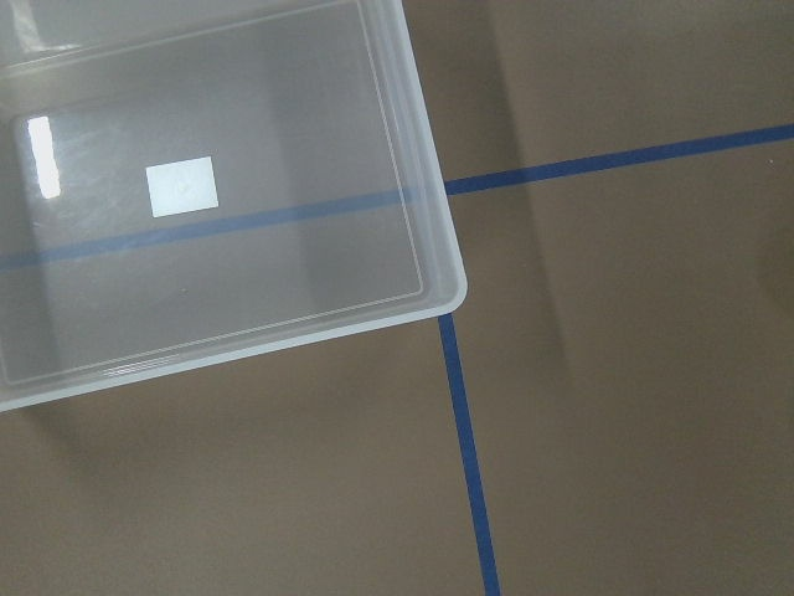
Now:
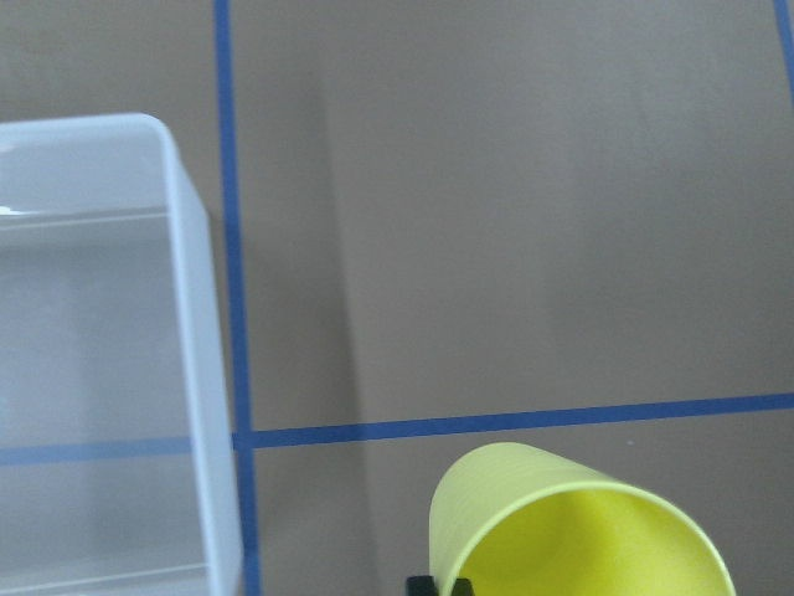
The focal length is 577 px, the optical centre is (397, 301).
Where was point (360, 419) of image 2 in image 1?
[522, 164]
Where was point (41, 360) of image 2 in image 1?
[246, 140]
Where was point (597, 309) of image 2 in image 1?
[728, 46]
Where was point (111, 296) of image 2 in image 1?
[295, 79]
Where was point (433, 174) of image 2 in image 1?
out of view
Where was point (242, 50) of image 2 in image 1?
out of view
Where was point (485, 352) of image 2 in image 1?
[628, 94]
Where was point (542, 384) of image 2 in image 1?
[683, 118]
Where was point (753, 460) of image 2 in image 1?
out of view
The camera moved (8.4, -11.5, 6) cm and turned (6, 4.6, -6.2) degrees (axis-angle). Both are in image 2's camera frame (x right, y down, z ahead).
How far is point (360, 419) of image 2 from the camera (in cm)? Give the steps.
Match in image 1: (522, 164)
Lens distortion: small
Without the rotation = (522, 164) rotated by (-6, -4.6, 6.2) degrees = (483, 239)
Shift in y = 239 - 419 = -180 px
Pixels from centre = 239 - 301 = -62 px
Depth = (focal length × move down - pixels from centre × move ahead) / shift = (577 × (-11.5) - (-62) × 6) / (-180) = (-6635.5 - (-372)) / (-180) = -6263.5 / (-180) = 34.8 cm
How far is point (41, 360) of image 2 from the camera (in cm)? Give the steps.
Match in image 1: (246, 140)
Lens distortion: small
Without the rotation = (246, 140) rotated by (-6, -4.6, 6.2) degrees = (215, 183)
Shift in y = 183 - 360 = -177 px
Pixels from centre = 183 - 301 = -118 px
Depth = (focal length × move down - pixels from centre × move ahead) / shift = (577 × (-11.5) - (-118) × 6) / (-177) = (-6635.5 - (-708)) / (-177) = -5927.5 / (-177) = 33.5 cm
